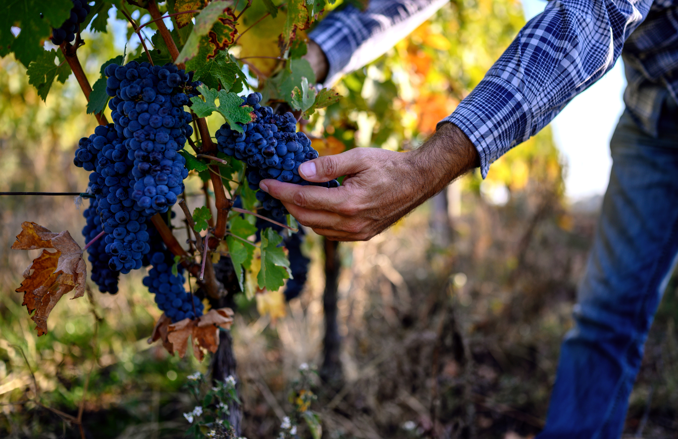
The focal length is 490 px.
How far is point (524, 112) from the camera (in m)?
0.591
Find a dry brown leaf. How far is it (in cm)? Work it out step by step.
Position in the image: (49, 270)
Edges: (45, 332), (49, 231)
Span in the image = √((49 - 45)² + (332 - 231)²) = 101 px
Real span ≈ 10.4 cm
Distance from the camera = focal length · real span / span in the image = 490 · 10.4 / 101 = 50.5 cm
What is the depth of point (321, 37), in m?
0.745
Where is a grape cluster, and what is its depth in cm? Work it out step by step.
Position in the image: (152, 128)
Edges: (145, 62), (161, 211)
Span in the image = √((161 - 145)² + (211 - 62)²) = 150 px
Real span ≈ 14.0 cm
Distance from the camera = focal length · real span / span in the image = 490 · 14.0 / 150 = 45.7 cm
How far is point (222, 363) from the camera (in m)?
0.677
